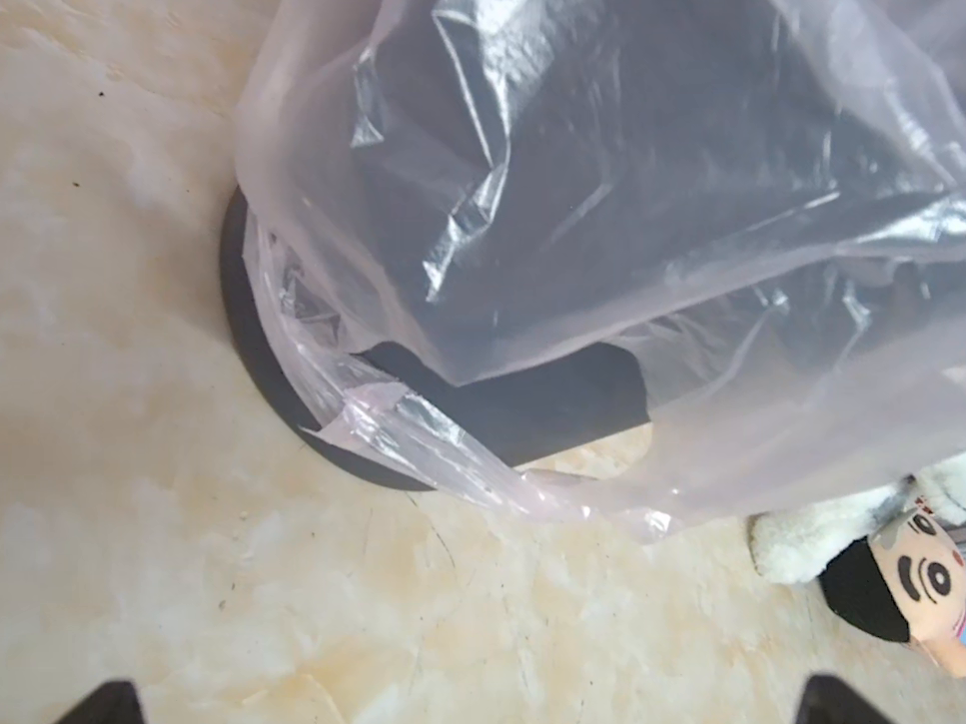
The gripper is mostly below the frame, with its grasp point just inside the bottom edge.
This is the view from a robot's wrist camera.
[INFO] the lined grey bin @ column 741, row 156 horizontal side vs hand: Right
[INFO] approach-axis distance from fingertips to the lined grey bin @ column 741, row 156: 5 cm
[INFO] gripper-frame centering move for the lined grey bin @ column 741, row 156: Right: 5 cm, up: 6 cm
